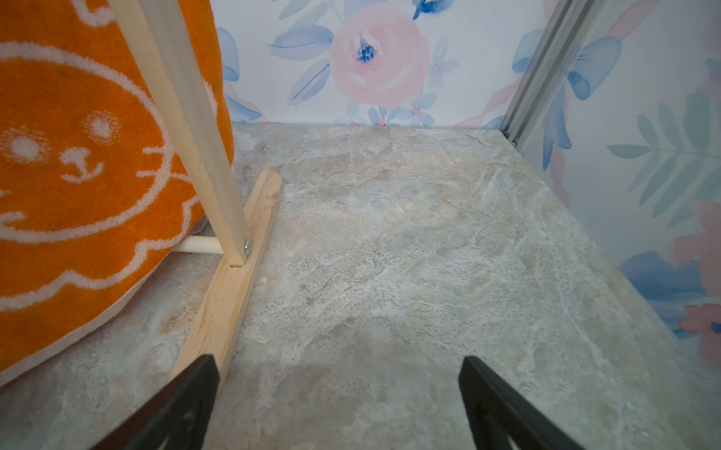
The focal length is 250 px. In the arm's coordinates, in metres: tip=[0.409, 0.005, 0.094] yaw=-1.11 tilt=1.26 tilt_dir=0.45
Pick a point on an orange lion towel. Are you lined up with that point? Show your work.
Orange lion towel: pixel (98, 200)
Spot straight below the gripper: (341, 418)
Gap right in the image ≈ -0.155 m
Gap up in the image ≈ 0.089 m
Image right, in the arm's axes = (cos(yaw), sin(yaw)) = (cos(-1.11), sin(-1.11)) = (0.445, -0.896)
Image up, in the arm's axes = (-sin(yaw), cos(yaw)) = (0.896, 0.445)
Move = gap right × image right + gap up × image up = -0.155 × (0.445, -0.896) + 0.089 × (0.896, 0.445) = (0.011, 0.178) m
Goal = tip + move = (0.409, 0.005) + (0.011, 0.178) = (0.420, 0.183) m
Distance to move = √(0.011² + 0.178²) = 0.178 m
Lined up (within 0.02 m)? 0.178 ≥ 0.02, so no
